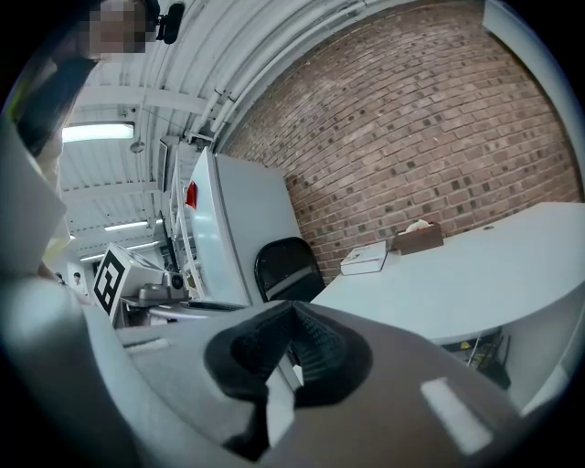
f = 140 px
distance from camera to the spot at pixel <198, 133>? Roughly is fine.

About 130 cm

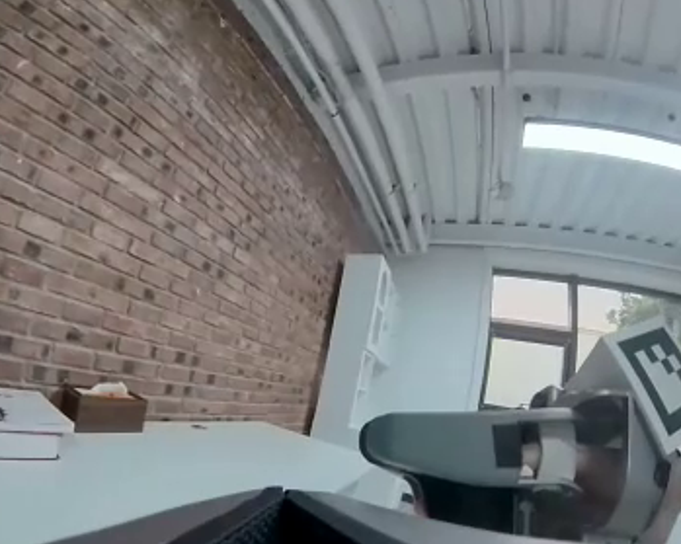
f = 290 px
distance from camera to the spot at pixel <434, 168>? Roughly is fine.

About 266 cm

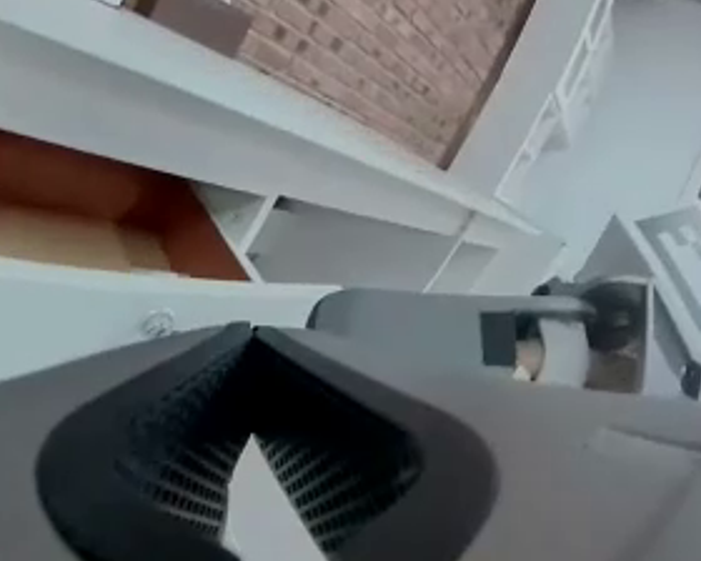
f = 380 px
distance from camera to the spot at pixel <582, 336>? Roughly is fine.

About 15 cm

